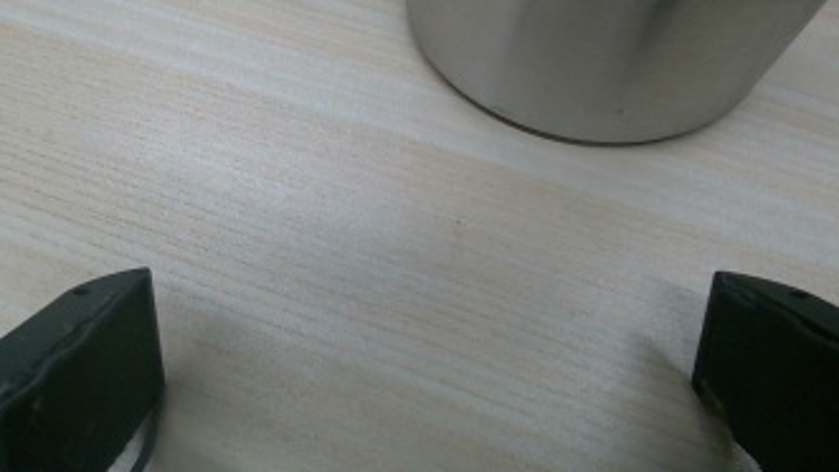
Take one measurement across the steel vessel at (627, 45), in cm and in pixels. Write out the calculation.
Physical span: about 7.5 cm
Edge pixels: (416, 45), (789, 45)
Span in pixels = 789 - 416 = 373 px
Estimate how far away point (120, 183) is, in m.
0.118
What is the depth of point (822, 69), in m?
0.131
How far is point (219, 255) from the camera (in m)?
0.110
